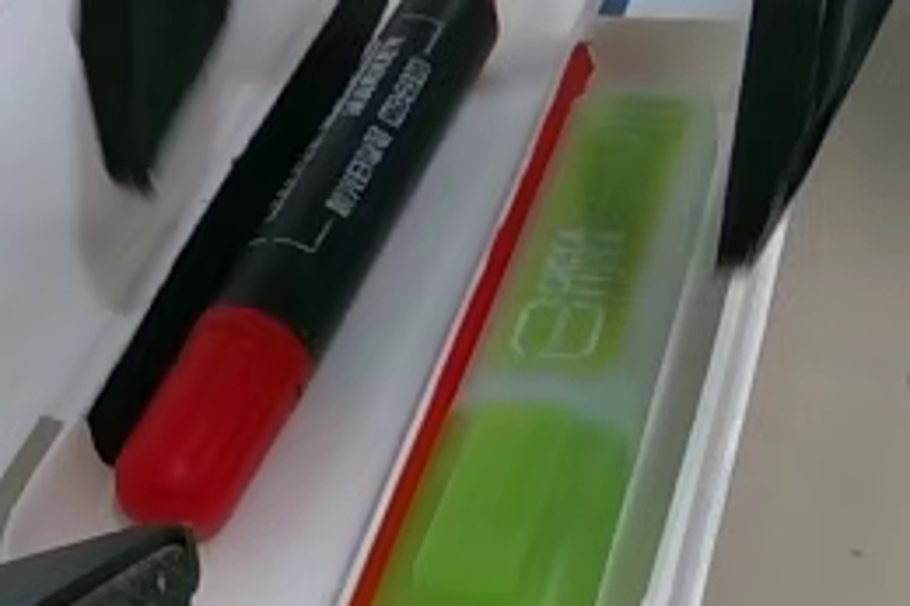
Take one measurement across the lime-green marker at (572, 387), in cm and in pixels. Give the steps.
Real span ≈ 2.4 cm
Edge pixels: (479, 363), (648, 407)
Span in the image = sqrt((648 - 479)^2 + (407 - 363)^2) = 175 px
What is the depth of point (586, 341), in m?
0.19
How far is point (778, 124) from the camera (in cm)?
14.5
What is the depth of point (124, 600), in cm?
8.9
